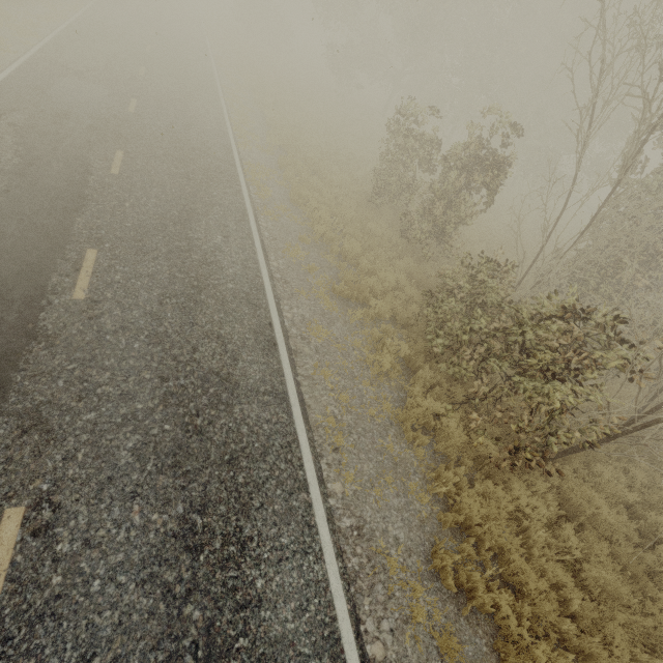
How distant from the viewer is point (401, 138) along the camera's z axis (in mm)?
12016

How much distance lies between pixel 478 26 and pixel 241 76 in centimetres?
1778

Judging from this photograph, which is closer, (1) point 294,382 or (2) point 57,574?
(2) point 57,574

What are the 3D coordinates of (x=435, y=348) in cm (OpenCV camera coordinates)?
(250, 41, 796)

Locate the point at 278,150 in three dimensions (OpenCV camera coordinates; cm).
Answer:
(-249, -844, 1548)

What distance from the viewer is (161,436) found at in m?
4.84

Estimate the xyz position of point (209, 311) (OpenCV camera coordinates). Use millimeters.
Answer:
(-2523, -419, 6871)

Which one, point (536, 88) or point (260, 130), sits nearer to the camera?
point (260, 130)

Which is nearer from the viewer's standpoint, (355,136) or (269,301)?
(269,301)

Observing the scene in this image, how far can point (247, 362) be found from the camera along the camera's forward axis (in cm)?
636

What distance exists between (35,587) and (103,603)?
0.67 metres

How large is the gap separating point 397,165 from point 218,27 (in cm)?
3439

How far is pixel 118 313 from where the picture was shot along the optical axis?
601 centimetres

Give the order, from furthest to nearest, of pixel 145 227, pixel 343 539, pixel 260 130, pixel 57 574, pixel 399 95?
pixel 399 95, pixel 260 130, pixel 145 227, pixel 343 539, pixel 57 574

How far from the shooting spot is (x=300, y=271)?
9414 millimetres

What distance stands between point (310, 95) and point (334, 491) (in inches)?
1165

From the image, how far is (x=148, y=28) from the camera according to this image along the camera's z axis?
71.4ft

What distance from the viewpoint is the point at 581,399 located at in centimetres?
619

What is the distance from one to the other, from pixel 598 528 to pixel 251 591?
6906mm

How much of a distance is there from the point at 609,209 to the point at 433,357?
543 cm

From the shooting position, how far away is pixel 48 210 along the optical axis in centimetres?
716

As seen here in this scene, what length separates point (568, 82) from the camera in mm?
23344

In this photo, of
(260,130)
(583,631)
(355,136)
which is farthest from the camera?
(355,136)
